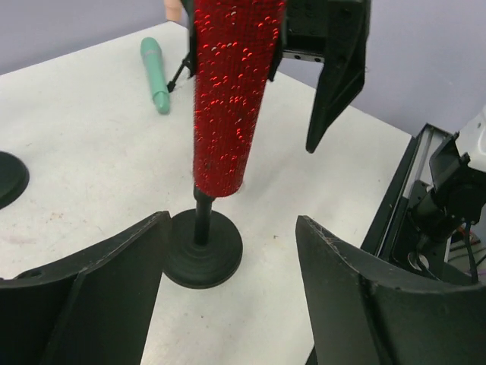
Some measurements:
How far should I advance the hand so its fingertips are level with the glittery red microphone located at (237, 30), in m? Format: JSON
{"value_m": 0.049}
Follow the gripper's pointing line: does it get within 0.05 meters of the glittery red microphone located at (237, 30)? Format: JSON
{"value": false}
